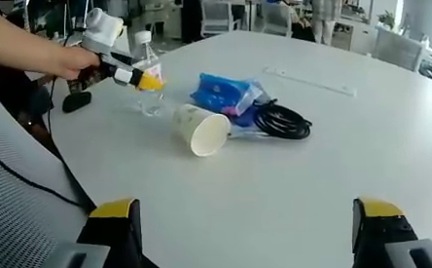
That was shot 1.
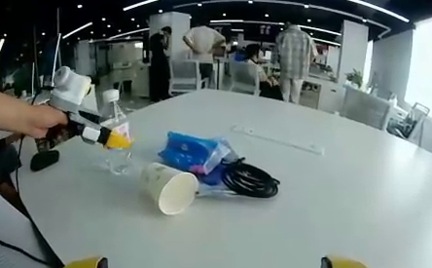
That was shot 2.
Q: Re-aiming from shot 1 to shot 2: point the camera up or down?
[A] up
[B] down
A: A
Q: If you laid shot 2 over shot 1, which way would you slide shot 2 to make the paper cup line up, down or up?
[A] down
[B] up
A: B
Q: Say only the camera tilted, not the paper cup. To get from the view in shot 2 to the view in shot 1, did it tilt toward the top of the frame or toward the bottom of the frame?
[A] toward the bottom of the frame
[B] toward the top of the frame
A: A
